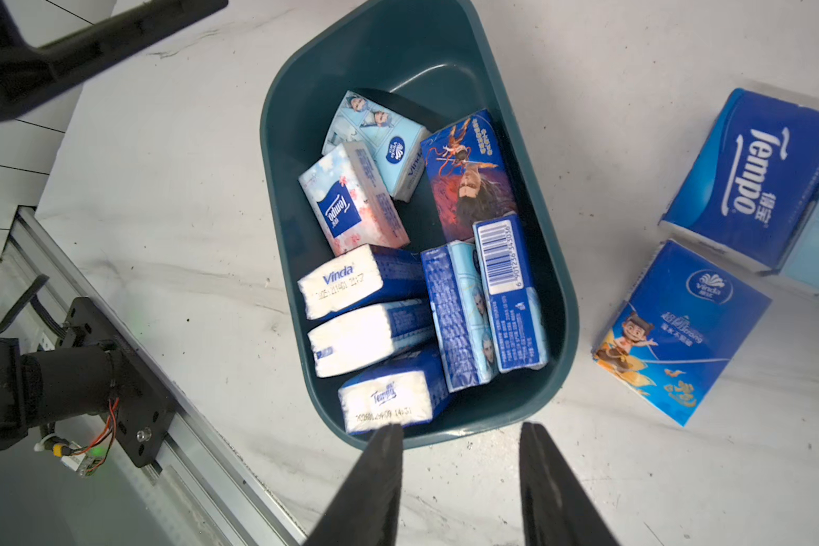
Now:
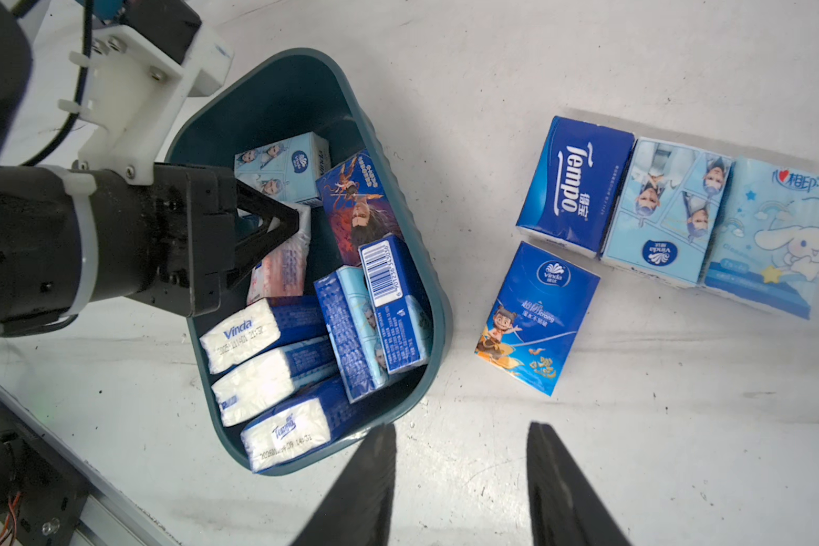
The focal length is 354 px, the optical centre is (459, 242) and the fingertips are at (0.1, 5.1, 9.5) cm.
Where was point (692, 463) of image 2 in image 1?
out of view
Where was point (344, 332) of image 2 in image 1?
[450, 315]
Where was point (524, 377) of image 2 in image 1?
[653, 399]
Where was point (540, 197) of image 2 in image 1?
[704, 190]
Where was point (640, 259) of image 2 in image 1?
out of view
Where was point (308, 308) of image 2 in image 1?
[405, 263]
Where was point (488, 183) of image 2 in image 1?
[623, 162]
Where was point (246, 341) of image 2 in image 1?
[345, 288]
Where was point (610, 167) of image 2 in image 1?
[812, 163]
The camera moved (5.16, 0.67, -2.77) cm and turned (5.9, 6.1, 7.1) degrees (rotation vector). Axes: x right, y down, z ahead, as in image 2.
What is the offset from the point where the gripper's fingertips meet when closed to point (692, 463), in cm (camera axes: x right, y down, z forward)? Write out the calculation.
Same point in image 1: out of view, so can't triangulate
Estimated depth ≈ 20.7 cm
Right of the camera ≈ 13.7 cm
Down from the camera ≈ 12.1 cm
Offset = (right, down, depth) - fingertips = (13.7, 12.1, 20.7) - (0.1, 5.1, 9.5) = (13.6, 7.0, 11.2) cm
Between the fingers? no
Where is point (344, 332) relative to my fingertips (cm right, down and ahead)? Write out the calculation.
Same point in image 1: (450, 315)
Lens distortion: small
With the camera's turn undone = (450, 315) rotated by (-5.9, -6.1, -7.1) degrees = (423, 358)
Disparity in x = 423 - 344 = 79 px
Pixels from centre = 423 - 459 = -36 px
Depth = (focal length × move right - pixels from centre × move ahead) / disparity = (354 × 5.16 - (-36) × (-2.77)) / 79 = (1826.64 - 99.72) / 79 = 1726.92 / 79 = 21.9 cm
Right of the camera ≈ -7.1 cm
Down from the camera ≈ 5.2 cm
Offset = (right, down, depth) - fingertips = (-7.1, 5.2, 21.9) - (0.1, 5.1, 9.5) = (-7.2, 0.1, 12.4) cm
Between the fingers? no
